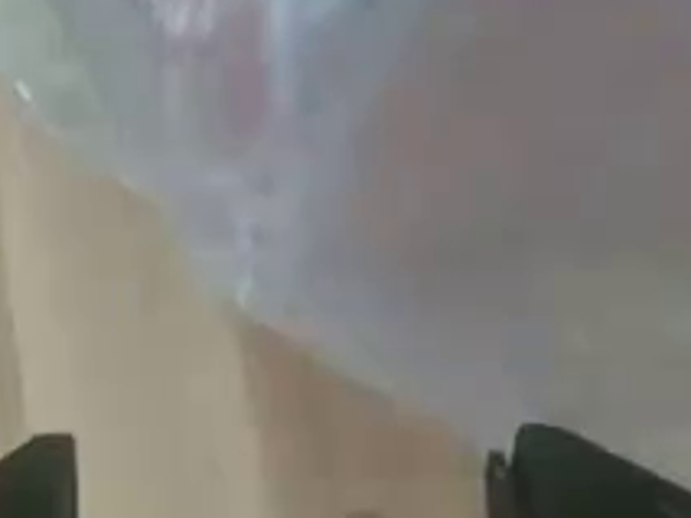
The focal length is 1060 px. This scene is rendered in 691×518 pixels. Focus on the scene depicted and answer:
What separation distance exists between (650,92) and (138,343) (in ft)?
0.42

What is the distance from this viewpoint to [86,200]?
0.25 m

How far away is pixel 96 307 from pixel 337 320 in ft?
0.19

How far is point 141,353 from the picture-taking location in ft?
0.78

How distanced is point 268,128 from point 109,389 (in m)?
0.07

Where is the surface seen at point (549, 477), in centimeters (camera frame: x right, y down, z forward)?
(1.8, 2.0, 9.9)

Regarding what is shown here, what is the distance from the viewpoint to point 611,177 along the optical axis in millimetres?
240

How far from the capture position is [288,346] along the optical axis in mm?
237

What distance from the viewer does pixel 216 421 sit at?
0.23 meters

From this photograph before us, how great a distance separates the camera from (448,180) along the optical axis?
0.796ft

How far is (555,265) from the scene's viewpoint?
9.27 inches

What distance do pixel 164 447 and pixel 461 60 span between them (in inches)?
4.40

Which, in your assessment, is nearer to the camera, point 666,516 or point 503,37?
point 666,516

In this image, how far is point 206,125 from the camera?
252 millimetres

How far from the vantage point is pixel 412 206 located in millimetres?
242

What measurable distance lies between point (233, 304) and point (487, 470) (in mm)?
66

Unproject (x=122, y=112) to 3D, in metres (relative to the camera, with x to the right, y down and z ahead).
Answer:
(-0.056, -0.036, 0.257)

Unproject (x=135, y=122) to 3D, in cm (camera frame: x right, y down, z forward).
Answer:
(-5.2, -3.4, 25.5)

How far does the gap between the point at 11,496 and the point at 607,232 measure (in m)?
0.18
